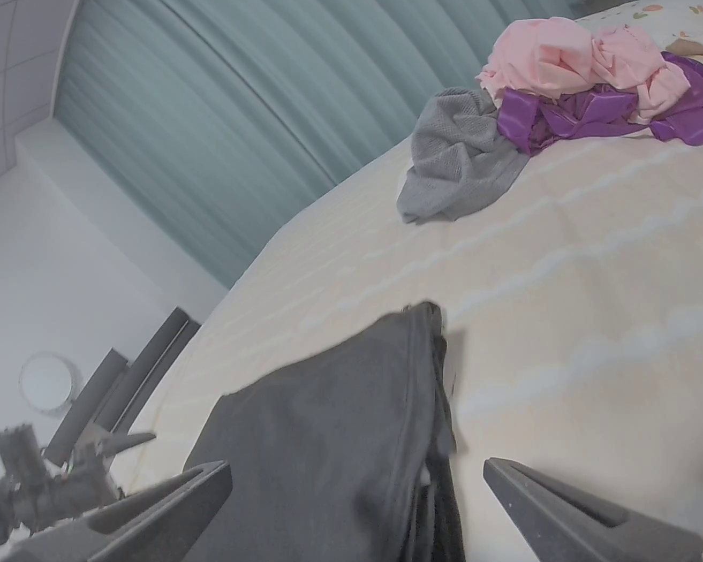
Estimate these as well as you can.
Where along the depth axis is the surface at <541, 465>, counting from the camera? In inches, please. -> 3.3 in
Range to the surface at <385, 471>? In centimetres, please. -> 11.5 cm
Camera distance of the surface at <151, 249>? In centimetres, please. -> 218.4 cm
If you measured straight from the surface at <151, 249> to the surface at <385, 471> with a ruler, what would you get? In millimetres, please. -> 2776 mm
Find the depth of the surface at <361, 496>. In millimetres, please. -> 110 mm
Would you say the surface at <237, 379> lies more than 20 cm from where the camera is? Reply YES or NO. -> YES
